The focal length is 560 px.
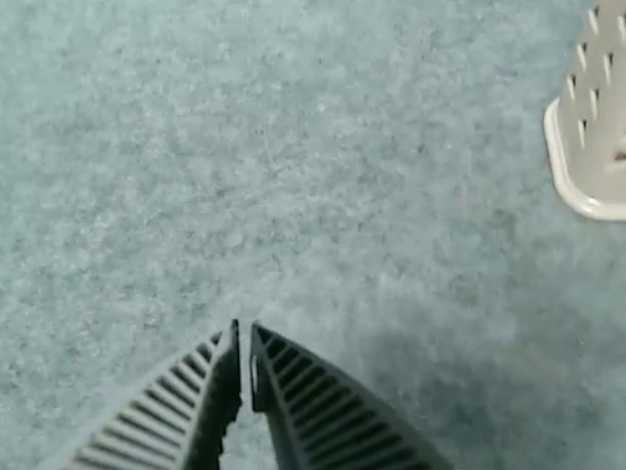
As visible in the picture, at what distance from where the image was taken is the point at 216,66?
0.32 meters

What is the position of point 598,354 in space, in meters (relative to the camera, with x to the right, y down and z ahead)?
(0.099, 0.042, 0.199)

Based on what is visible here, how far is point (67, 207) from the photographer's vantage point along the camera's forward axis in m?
0.27

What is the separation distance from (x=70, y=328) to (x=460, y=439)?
6.24 inches

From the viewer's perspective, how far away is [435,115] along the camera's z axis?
27.5 cm

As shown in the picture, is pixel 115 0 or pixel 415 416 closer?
pixel 415 416

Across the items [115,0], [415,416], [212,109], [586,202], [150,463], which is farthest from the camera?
[115,0]

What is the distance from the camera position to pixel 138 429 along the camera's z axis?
91 mm

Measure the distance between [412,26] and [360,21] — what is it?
1.18 inches

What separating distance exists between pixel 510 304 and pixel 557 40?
0.520 feet

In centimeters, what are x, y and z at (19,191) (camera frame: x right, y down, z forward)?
(-14.8, -2.2, 27.9)

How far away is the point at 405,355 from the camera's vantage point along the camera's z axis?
207 mm

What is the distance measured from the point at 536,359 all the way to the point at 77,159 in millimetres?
234

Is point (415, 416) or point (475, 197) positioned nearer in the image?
point (415, 416)

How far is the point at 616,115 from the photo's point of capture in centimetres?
20.0

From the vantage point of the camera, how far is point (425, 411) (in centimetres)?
19.4

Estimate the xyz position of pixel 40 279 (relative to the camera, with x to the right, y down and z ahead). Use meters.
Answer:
(-0.121, 0.020, 0.246)

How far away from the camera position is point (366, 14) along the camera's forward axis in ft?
1.07

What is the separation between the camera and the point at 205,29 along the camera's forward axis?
13.38 inches

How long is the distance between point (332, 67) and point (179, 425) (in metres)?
0.25

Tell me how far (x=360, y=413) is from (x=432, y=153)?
7.33 inches

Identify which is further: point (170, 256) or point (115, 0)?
point (115, 0)

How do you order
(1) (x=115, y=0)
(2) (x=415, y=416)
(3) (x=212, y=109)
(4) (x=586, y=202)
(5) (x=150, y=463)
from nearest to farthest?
(5) (x=150, y=463), (2) (x=415, y=416), (4) (x=586, y=202), (3) (x=212, y=109), (1) (x=115, y=0)
